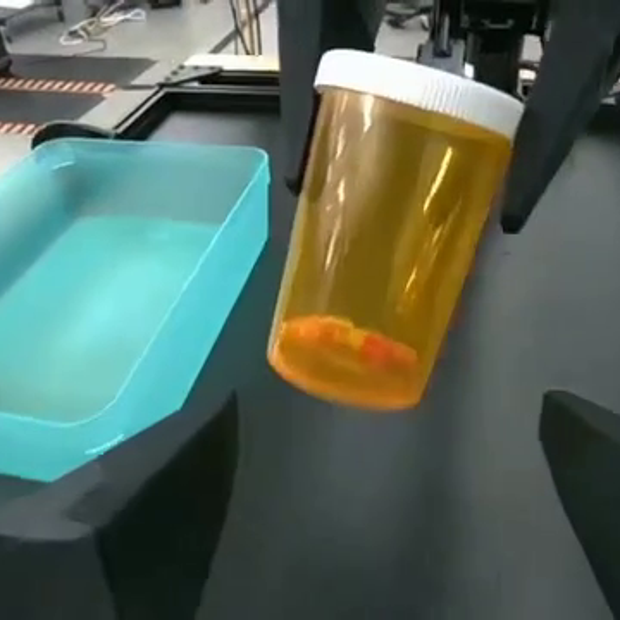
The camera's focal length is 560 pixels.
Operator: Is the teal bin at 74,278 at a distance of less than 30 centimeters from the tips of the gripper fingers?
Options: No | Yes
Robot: No
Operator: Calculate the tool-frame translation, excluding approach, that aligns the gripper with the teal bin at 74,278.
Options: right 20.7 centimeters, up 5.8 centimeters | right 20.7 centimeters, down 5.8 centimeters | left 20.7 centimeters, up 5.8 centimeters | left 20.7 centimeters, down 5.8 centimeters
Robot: left 20.7 centimeters, down 5.8 centimeters
